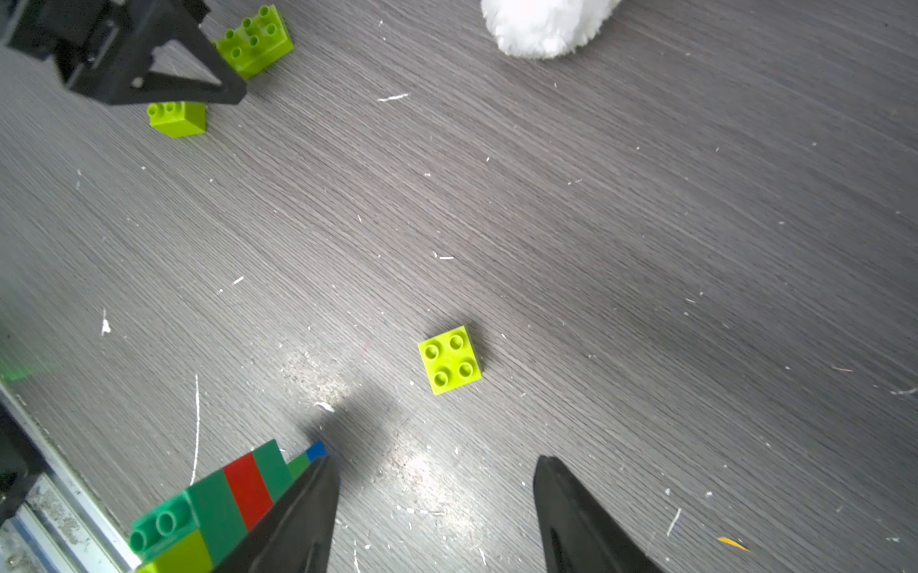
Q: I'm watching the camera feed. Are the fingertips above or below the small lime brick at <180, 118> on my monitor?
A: In the photo, the fingertips are below the small lime brick at <180, 118>.
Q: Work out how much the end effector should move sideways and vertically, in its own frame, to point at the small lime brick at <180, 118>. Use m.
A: To center the small lime brick at <180, 118> on the tool axis, the gripper moves 0.205 meters left and 0.088 meters up.
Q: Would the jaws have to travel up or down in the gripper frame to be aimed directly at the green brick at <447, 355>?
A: In gripper coordinates, the vertical direction toward the green brick at <447, 355> is down.
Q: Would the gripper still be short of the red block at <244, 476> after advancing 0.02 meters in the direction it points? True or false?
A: True
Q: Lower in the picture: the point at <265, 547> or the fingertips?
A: The point at <265, 547> is lower in the picture.
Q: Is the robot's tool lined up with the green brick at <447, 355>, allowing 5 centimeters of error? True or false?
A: True
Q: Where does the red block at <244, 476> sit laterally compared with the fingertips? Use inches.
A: Just about 3.9 inches left.
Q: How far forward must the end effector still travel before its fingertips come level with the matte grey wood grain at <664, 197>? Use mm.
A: Estimated 141 millimeters.
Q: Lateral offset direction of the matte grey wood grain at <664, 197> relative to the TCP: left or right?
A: I'd say right.
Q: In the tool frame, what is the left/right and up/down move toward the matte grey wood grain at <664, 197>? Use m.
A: It's 0.136 meters right and 0.046 meters up in the gripper's frame.
